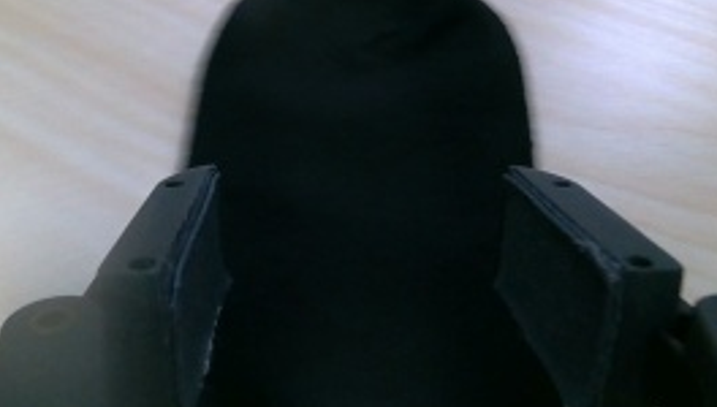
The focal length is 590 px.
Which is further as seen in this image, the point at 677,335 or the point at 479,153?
the point at 479,153

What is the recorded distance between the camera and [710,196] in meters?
0.145

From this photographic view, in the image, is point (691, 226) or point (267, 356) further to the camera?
point (691, 226)

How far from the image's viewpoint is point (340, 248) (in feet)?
0.351

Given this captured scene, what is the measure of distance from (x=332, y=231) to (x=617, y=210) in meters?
0.071

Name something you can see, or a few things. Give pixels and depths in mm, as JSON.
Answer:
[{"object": "sock", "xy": [365, 147], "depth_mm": 119}]

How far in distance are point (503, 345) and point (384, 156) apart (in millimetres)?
42

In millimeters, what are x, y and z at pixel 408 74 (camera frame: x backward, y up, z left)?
(-132, 29, -11)

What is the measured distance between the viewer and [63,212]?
124 mm

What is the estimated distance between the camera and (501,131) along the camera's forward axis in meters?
0.126

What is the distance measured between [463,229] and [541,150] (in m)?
0.043

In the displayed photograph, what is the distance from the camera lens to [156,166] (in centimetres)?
13.2

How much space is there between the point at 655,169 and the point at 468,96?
0.051 metres

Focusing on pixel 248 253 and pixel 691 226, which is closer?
pixel 248 253

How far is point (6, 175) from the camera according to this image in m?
0.128

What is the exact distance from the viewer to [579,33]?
0.547 ft

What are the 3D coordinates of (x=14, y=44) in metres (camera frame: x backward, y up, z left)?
(-0.146, 0.042, 0.090)

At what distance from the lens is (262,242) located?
0.352 feet
